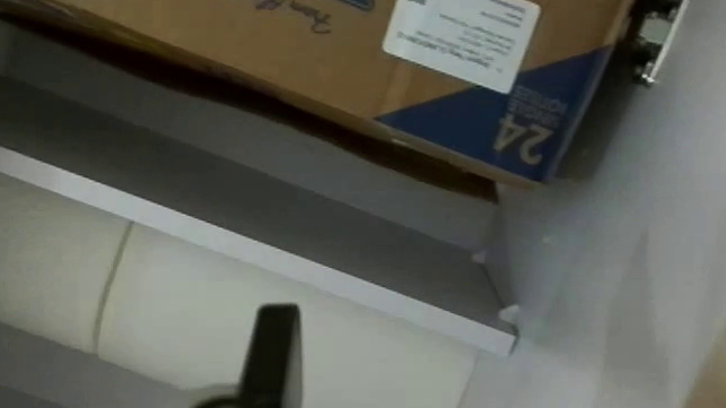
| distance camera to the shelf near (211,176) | 66.8 cm. |
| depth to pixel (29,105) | 66.6 cm. |
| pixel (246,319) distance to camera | 65.8 cm. |
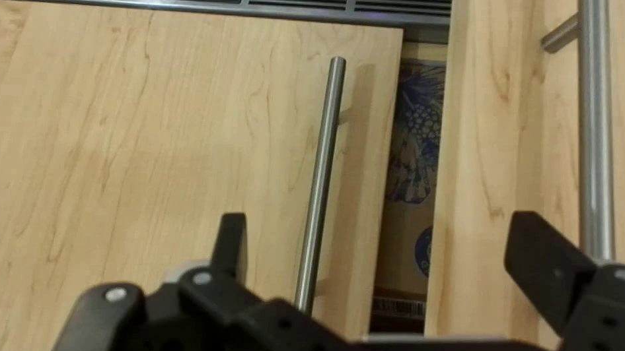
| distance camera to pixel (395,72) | 38.4 cm. |
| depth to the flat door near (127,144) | 38.1 cm. |
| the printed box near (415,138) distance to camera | 38.8 cm. |
